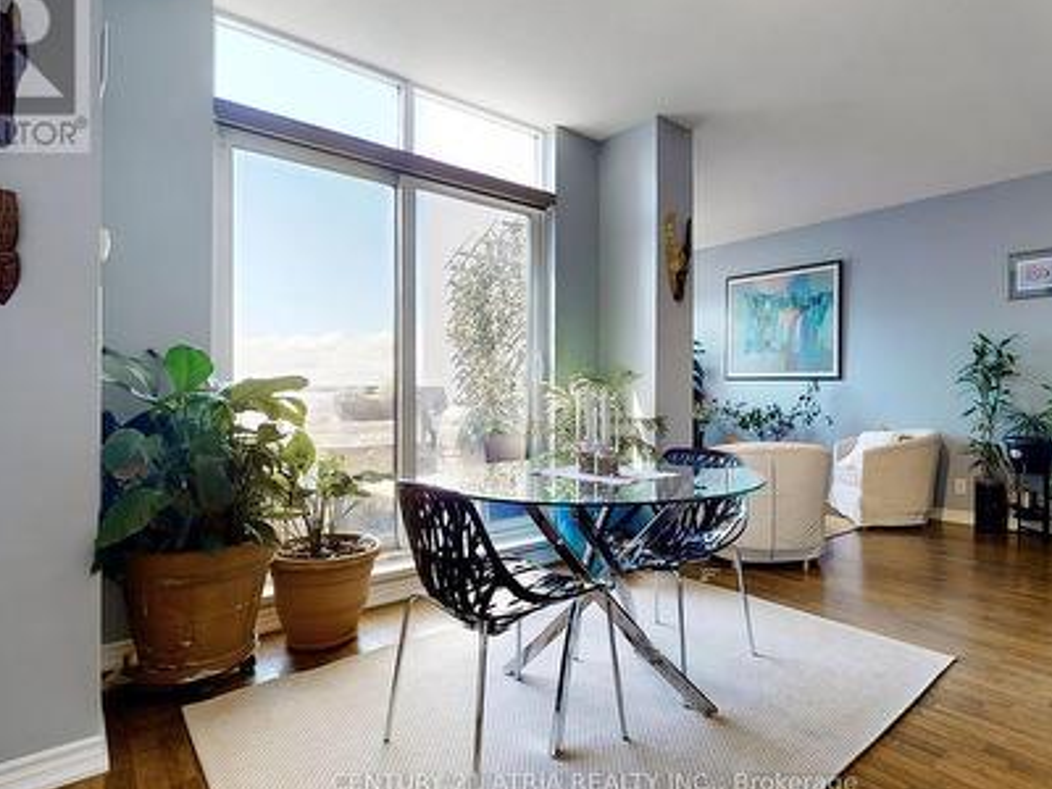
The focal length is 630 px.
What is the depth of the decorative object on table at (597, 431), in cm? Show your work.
Edge pixels: (596, 386), (596, 476)
Physical size ≈ 33.9 cm
Size in the image = 476 − 386 = 90 px
Depth = focal length × physical size / size in the image = 630 × 33.9 / 90 = 237.3 cm
